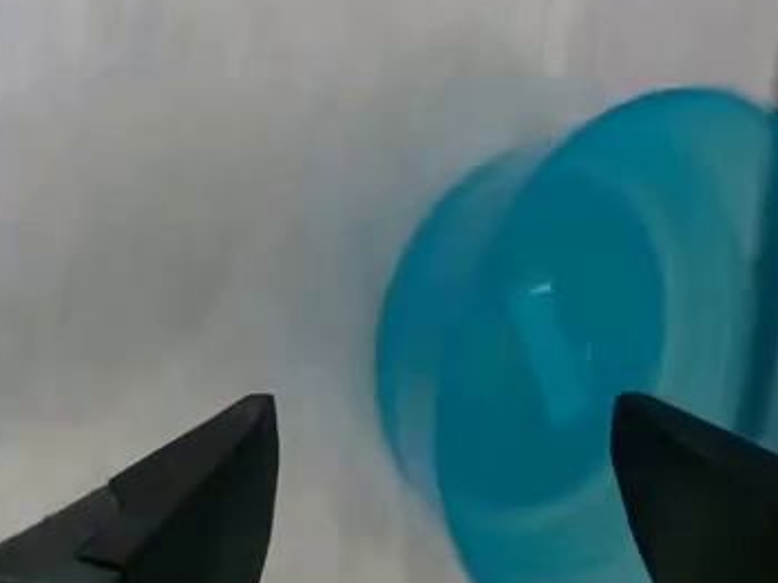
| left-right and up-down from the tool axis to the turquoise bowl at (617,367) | right 0.057 metres and down 0.031 metres |
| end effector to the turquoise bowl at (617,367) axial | 0.089 metres |
